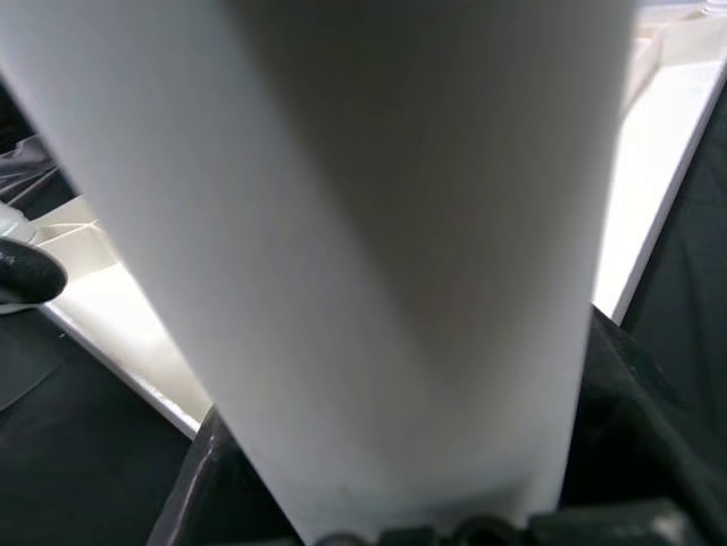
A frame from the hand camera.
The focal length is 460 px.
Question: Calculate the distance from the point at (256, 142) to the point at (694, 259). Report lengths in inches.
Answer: about 10.9 inches

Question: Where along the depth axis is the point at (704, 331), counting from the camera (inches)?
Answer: about 8.5 inches

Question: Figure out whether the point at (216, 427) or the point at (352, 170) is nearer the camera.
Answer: the point at (352, 170)

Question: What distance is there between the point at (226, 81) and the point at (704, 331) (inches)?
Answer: about 9.8 inches

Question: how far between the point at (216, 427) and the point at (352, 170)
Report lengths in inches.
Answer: about 1.8 inches

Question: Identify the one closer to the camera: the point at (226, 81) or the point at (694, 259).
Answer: the point at (226, 81)

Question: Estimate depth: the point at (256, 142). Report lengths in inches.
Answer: about 1.8 inches

